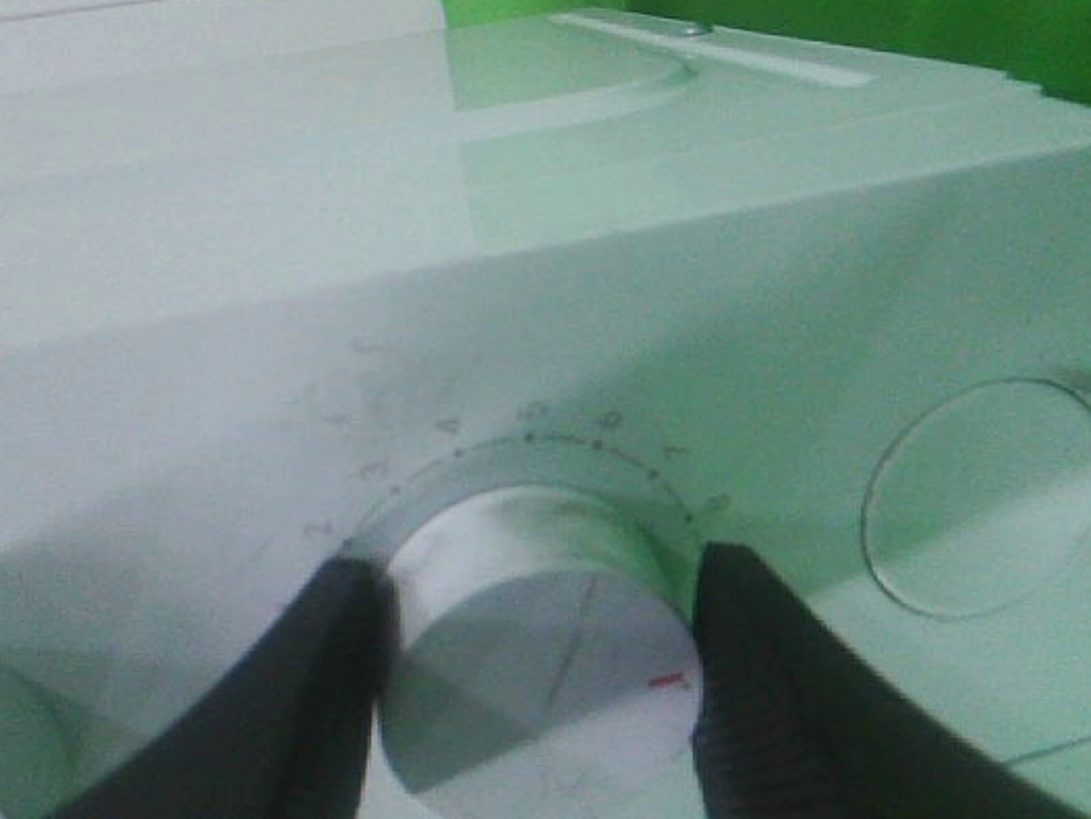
the flat round disc @ (986, 496) observed depth (centimetres): 13.3
the flat round disc @ (986, 496) aperture needed (centimetres): 3.5
